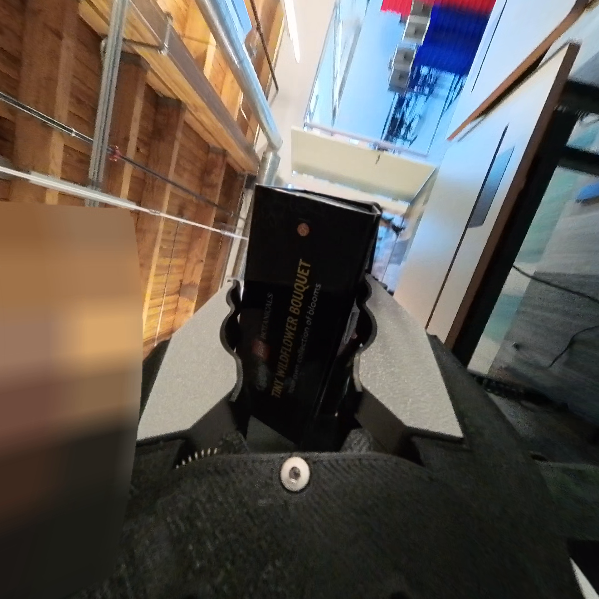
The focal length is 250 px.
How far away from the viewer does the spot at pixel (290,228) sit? 0.11 m.
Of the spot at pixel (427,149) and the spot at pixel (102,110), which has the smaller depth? The spot at pixel (102,110).
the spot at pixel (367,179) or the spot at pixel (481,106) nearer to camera The spot at pixel (481,106).
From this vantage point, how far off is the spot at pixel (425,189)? 4.13 m.
